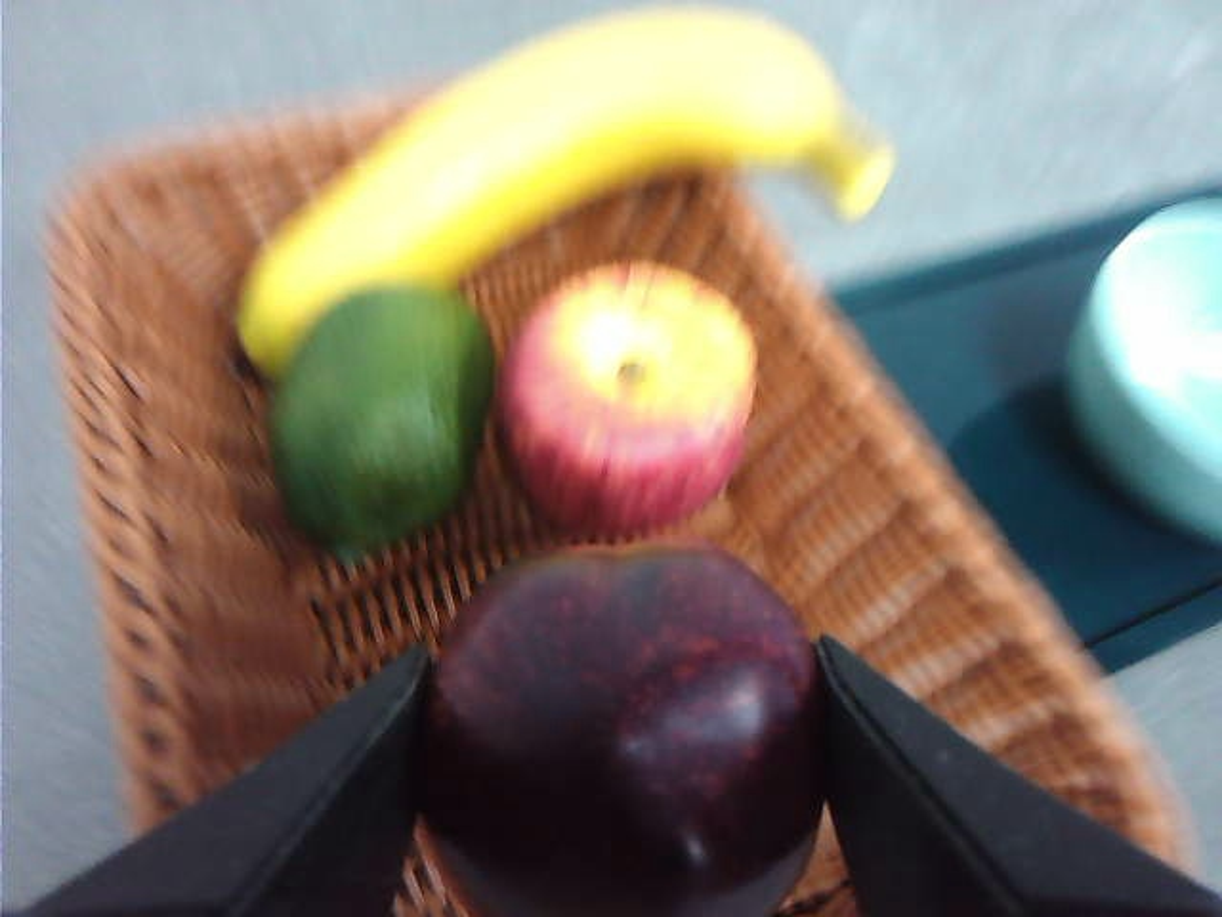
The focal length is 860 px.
Input: If your eyes travel up the frame, which of the dark maroon plum or the red-and-yellow apple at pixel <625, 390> is the final one they meet?
Output: the red-and-yellow apple
Input: Suppose a toss meant for the green fruit at pixel <379, 409> hit the red-and-yellow apple instead. Did it go wide to the right or left of the target, as seen by the camera?
Output: right
Input: If a flashlight at the green fruit at pixel <379, 409> were aimed straight at the dark maroon plum, which way across the photo would its beam point, left or right?
Output: right
Input: If the robot collected items in top-down order as shown in the photo, which of the green fruit at pixel <379, 409> or the yellow fruit at pixel <621, 96> would be collected later?
Output: the green fruit
